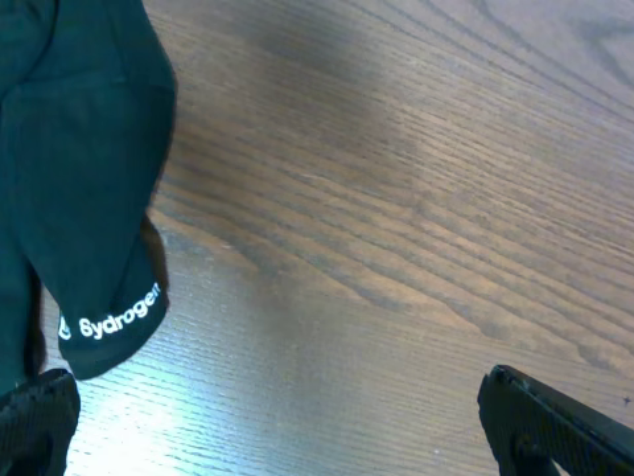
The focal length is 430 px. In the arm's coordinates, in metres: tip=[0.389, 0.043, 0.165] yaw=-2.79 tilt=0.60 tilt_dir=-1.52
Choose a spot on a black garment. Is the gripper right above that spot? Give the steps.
Black garment: pixel (15, 91)
Going straight down, the gripper lands at: (222, 322)
Gap right in the picture ~ -0.120 m
Gap up in the picture ~ 0.128 m
Picture right, in the arm's axes = (cos(yaw), sin(yaw)) = (cos(-2.79), sin(-2.79)) = (-0.939, -0.344)
Picture up, in the arm's axes = (-sin(yaw), cos(yaw)) = (0.344, -0.939)
Move = gap right * picture right + gap up * picture up = -0.120 * (-0.939, -0.344) + 0.128 * (0.344, -0.939) = (0.157, -0.079) m
Target = tip + move = (0.389, 0.043) + (0.157, -0.079) = (0.546, -0.036) m
Length of the move = sqrt(0.157**2 + (-0.079)**2) = 0.176 m
Lined up (within 0.02 m)? 0.176 >= 0.02, so no
